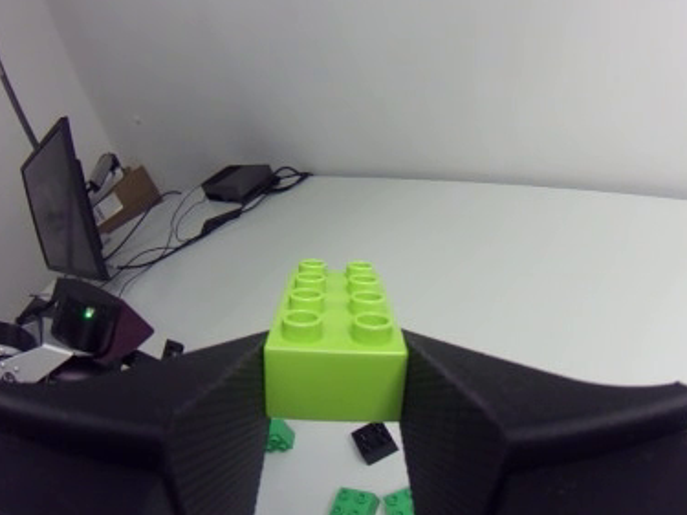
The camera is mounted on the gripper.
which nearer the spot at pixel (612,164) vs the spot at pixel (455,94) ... the spot at pixel (612,164)
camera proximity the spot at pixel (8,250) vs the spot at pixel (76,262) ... the spot at pixel (76,262)
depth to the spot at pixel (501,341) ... 0.40 metres
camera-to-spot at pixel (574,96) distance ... 0.49 metres
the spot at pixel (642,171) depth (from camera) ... 0.48 metres
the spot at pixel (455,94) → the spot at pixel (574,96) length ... 0.20 metres
